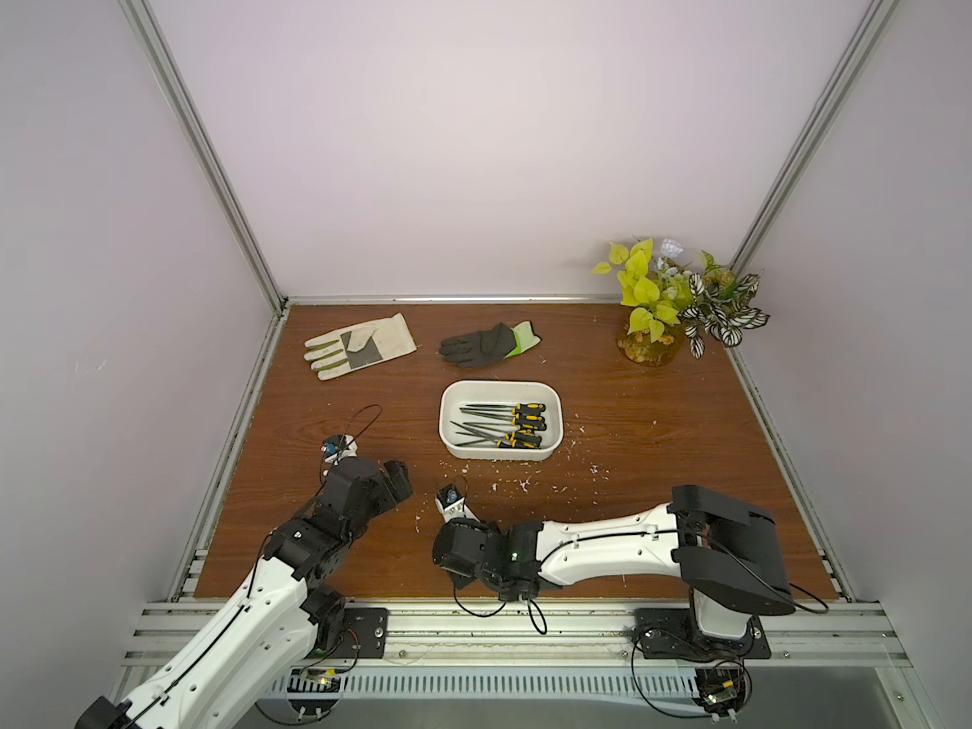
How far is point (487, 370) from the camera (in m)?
1.103
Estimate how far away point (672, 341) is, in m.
1.026
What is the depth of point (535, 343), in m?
1.133
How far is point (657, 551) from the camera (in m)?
0.465
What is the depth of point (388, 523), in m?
0.868
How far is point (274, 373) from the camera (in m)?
1.119
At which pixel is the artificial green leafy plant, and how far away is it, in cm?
(654, 301), 94.1 cm
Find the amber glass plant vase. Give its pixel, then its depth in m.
(637, 346), 1.097 m
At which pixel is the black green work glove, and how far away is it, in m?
(489, 346), 1.127 m
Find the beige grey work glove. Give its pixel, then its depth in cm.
(333, 353), 112.5 cm
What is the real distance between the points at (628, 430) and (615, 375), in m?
0.153
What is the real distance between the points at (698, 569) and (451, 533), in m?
0.312
